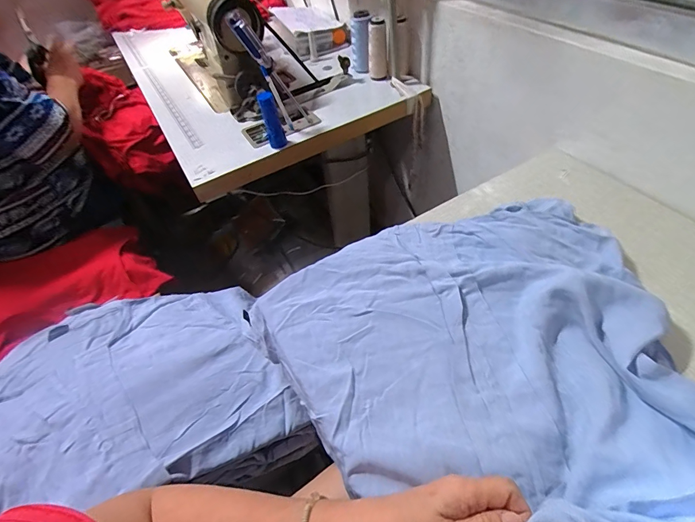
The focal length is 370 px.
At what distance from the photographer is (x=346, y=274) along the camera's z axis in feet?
1.554

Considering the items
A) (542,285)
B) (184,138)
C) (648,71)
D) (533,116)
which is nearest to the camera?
(542,285)

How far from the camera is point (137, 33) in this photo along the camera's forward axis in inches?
45.27

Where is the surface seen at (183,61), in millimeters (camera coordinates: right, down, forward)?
(-472, -575, 1062)

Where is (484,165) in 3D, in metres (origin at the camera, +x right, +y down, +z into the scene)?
(0.290, -0.202, 0.772)

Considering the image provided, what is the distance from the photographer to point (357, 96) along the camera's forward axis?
803 millimetres

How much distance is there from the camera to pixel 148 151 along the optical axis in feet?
3.129

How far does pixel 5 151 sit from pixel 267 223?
90.7 cm

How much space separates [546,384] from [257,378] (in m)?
0.388

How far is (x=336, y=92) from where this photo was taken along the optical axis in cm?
82.7

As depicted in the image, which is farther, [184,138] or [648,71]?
[184,138]

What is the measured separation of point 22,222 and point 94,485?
68.2cm

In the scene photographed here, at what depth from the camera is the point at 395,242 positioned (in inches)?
19.72

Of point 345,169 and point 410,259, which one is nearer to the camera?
point 410,259

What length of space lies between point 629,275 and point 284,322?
1.306ft

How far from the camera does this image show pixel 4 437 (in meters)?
0.447

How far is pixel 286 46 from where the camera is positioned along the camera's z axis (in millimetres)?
985

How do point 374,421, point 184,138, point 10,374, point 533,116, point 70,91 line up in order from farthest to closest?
point 70,91
point 184,138
point 533,116
point 10,374
point 374,421

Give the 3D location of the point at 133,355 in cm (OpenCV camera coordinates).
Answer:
(-30.7, 13.6, 52.9)

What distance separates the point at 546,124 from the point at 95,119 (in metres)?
1.088

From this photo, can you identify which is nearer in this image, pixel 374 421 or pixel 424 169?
pixel 374 421

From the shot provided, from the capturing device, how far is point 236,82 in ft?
2.539

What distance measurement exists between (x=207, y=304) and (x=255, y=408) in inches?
8.57
